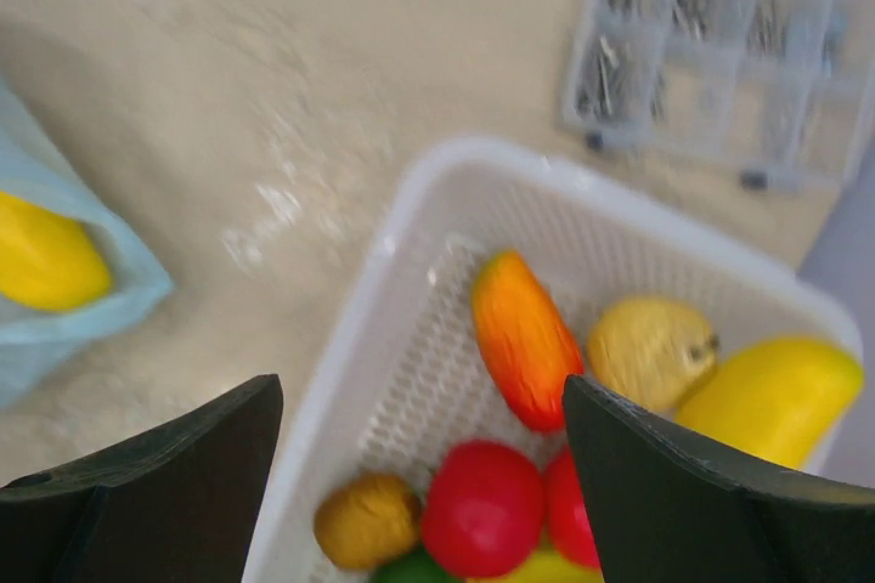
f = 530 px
Operator: To drag a selection box from the center of the orange fruit at 528,338 to the center of the red ball in top-origin pixel coordinates, would the y displacement be positive or negative?
Robot: positive
Operator: Which side of the red ball, left or right as the camera sees it, would you poke so that it slides farther from the pear?
Robot: right
Operator: Imagine a barrier running down the right edge of the frame. Which would be nearer to it sideways, the pear or the red ball?
Robot: the pear
Operator: Reading the camera's view from left to right, is the gripper reached before the orange fruit at 528,338?
Robot: yes
